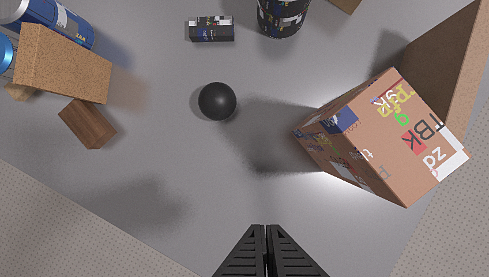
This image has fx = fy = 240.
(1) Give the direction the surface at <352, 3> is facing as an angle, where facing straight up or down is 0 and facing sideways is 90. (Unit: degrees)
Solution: 90°
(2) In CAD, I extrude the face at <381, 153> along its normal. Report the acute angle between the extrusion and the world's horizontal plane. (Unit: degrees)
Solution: 90°
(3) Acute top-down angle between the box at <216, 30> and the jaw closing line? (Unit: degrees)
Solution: 0°
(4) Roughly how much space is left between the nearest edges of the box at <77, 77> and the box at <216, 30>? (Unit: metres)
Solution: 0.137 m
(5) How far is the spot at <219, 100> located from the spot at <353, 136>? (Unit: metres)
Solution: 0.204 m
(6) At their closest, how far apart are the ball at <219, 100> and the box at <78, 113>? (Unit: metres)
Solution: 0.147 m
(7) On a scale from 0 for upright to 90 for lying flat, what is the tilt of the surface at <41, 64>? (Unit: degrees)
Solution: 0°
